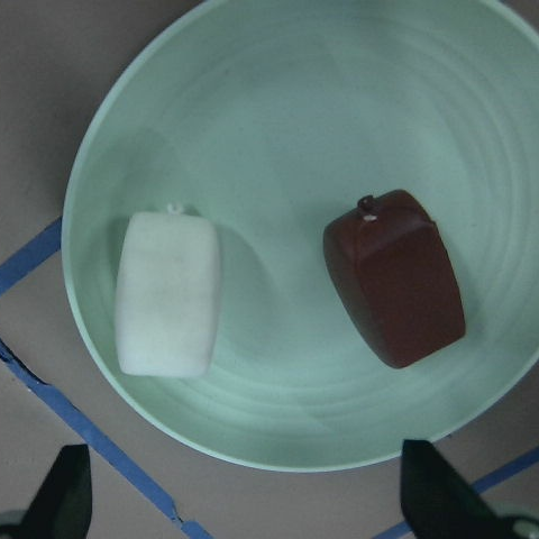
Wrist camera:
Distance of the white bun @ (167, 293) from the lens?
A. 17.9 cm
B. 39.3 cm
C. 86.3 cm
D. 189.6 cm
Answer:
A
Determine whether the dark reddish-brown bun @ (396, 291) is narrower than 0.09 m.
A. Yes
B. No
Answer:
A
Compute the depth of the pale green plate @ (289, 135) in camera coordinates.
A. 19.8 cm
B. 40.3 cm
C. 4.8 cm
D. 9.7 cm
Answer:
A
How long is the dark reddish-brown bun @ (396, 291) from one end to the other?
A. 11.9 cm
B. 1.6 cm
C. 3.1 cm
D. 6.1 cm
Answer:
D
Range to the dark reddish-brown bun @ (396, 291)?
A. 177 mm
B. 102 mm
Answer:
A
